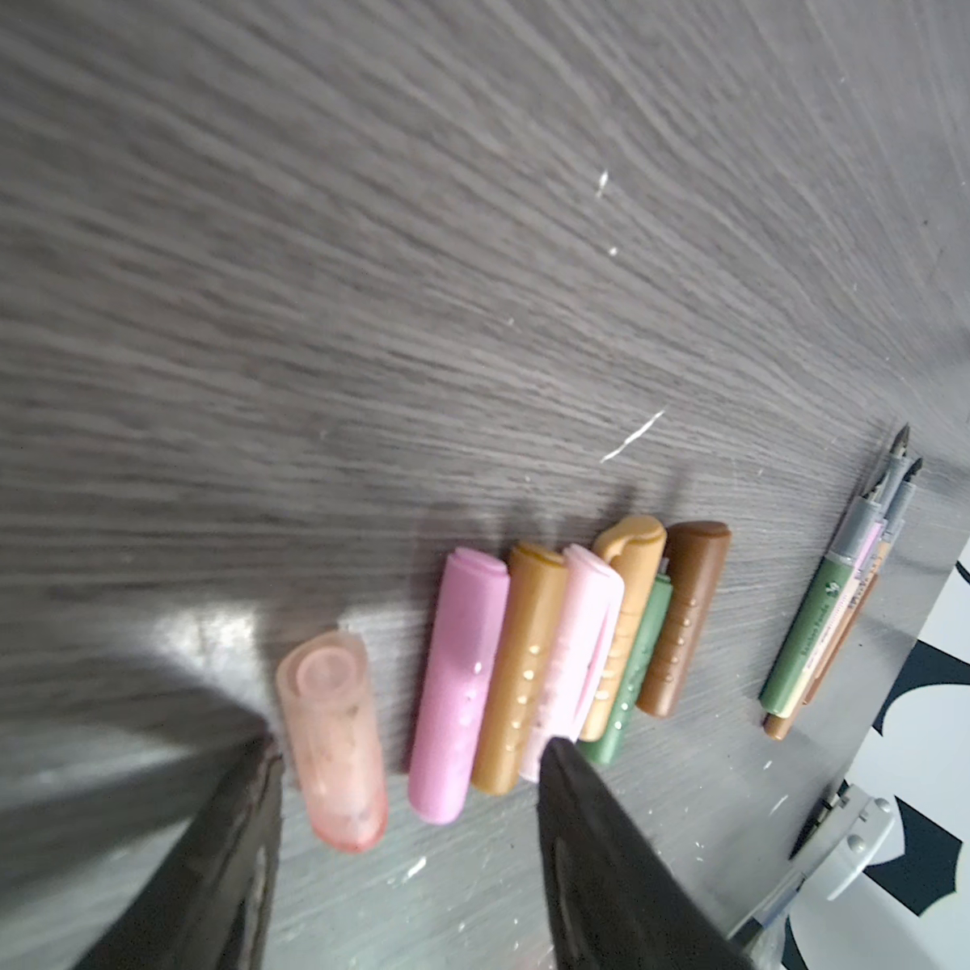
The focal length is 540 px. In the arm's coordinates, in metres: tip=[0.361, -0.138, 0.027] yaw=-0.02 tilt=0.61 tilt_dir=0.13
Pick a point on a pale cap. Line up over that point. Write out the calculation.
Pale cap: at (331, 737)
Where the gripper would land: (389, 762)
Offset right in the image ≈ -0.010 m
Offset up in the image ≈ 0.009 m
Image right, in the arm's axes = (cos(yaw), sin(yaw)) = (cos(-0.02), sin(-0.02)) = (1.000, -0.020)
Image up, in the arm's axes = (-sin(yaw), cos(yaw)) = (0.020, 1.000)
Move = offset right × image right + offset up × image up = -0.010 × (1.000, -0.020) + 0.009 × (0.020, 1.000) = (-0.010, 0.009) m
Target = tip + move = (0.361, -0.138) + (-0.010, 0.009) = (0.351, -0.129) m
Distance to move = √((-0.010)² + 0.009²) = 0.013 m
Lined up already (within 0.02 m)? 0.013 < 0.02, so yes
